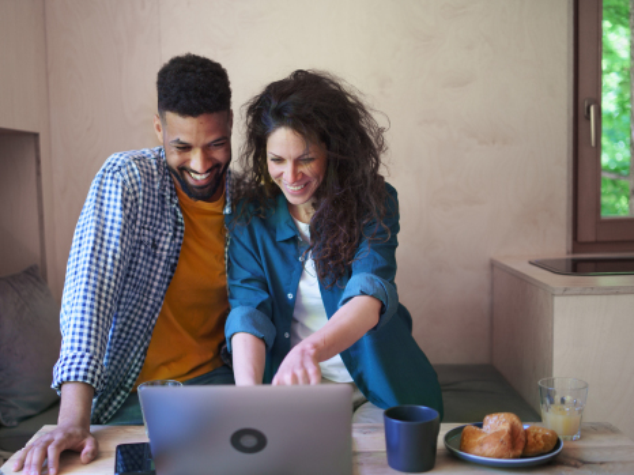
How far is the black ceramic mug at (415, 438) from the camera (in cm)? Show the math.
Endpoints: (411, 405), (411, 472)
Actual size ~ 9.4 cm
Apparent size = 472 - 405 = 67 px
Focal length ~ 670 px
Distance = focal length * actual size / apparent size = 670 * 9.4 / 67 = 94.0 cm
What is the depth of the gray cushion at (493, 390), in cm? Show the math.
Endpoints: (443, 418), (540, 417)
Actual size ~ 28.1 cm
Apparent size = sqrt((540 - 443)**2 + (418 - 417)**2) = 97 px
Distance = focal length * actual size / apparent size = 670 * 28.1 / 97 = 194.1 cm
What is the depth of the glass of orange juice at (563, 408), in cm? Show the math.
Endpoints: (563, 377), (563, 440)
Actual size ~ 10.0 cm
Apparent size = 440 - 377 = 63 px
Distance = focal length * actual size / apparent size = 670 * 10.0 / 63 = 106.3 cm
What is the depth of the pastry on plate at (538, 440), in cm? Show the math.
Endpoints: (525, 439), (558, 439)
Actual size ~ 4.8 cm
Apparent size = 558 - 525 = 33 px
Distance = focal length * actual size / apparent size = 670 * 4.8 / 33 = 97.5 cm
